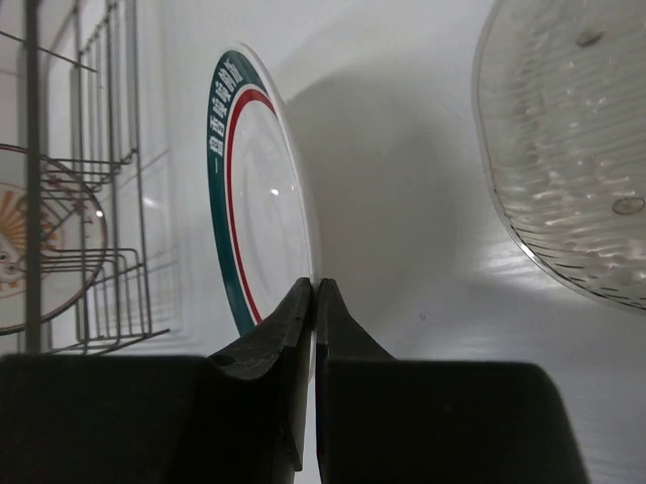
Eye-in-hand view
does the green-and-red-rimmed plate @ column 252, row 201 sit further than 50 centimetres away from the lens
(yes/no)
No
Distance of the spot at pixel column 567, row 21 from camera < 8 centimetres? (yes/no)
No
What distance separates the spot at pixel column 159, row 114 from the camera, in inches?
15.5
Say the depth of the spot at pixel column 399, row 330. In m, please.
0.198
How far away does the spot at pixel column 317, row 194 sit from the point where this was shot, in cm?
24.1
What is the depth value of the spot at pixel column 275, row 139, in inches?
8.3
